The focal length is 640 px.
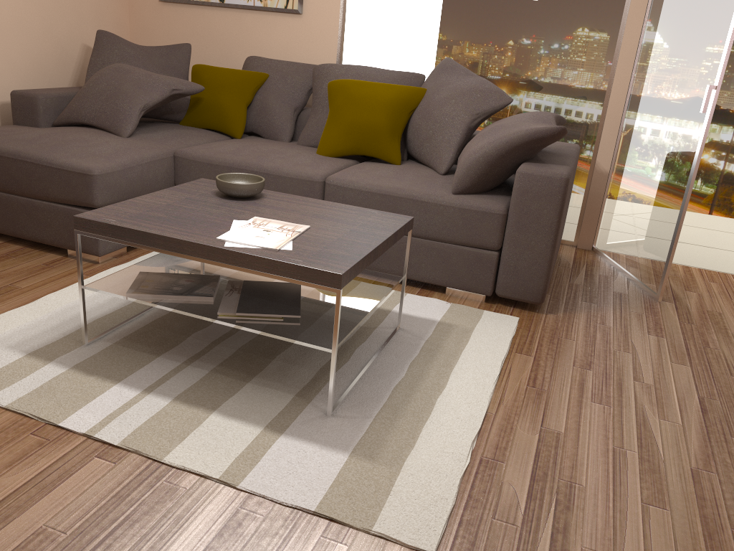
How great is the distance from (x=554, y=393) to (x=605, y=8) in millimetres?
2789

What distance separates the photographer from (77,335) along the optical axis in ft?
8.81

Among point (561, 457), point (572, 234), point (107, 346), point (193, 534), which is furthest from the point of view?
point (572, 234)

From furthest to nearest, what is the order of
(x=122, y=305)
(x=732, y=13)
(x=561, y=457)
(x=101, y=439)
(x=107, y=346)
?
(x=732, y=13), (x=122, y=305), (x=107, y=346), (x=561, y=457), (x=101, y=439)

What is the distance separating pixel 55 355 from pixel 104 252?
106cm

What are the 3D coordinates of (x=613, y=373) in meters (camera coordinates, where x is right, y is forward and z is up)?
(1.10, 2.83, -0.43)

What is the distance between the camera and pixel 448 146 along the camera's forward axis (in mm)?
3687

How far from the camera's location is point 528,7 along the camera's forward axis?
4.28 m

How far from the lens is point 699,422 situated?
8.22 feet

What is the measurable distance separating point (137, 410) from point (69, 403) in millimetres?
238

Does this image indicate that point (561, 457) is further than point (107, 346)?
No

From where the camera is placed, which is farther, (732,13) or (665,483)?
(732,13)

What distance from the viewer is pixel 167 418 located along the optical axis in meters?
2.19

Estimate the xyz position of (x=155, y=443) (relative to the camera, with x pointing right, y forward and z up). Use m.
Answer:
(-0.68, 2.06, -0.54)

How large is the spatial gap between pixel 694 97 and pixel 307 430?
282 centimetres

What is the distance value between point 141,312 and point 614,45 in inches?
133

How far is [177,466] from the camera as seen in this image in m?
1.97

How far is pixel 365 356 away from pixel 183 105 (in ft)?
8.92

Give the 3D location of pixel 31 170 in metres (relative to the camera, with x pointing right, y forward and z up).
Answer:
(-1.80, 3.41, 0.56)

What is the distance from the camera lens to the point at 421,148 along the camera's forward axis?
3900 mm

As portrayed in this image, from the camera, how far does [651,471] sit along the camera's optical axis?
218cm

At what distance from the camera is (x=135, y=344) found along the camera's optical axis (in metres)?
2.66

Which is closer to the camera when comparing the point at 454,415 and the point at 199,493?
the point at 199,493
